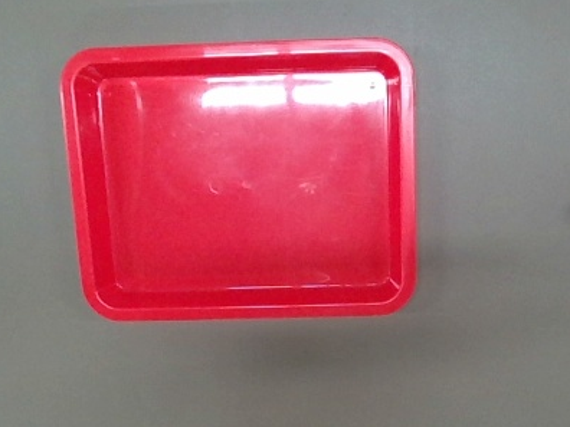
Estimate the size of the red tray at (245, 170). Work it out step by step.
Real span ≈ 32.6 cm
Edges: (72, 185), (413, 175)
Span in pixels = √((413 - 72)² + (185 - 175)²) = 341 px
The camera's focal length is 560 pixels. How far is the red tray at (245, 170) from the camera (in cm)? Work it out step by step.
Depth = focal length · real span / span in pixels = 560 · 32.6 / 341 = 53.5 cm
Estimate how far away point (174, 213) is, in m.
0.57
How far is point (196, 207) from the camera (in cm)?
56.6
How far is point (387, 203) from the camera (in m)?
0.56
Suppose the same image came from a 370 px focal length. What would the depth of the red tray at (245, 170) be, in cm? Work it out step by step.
Depth = focal length · real span / span in pixels = 370 · 32.6 / 341 = 35.4 cm
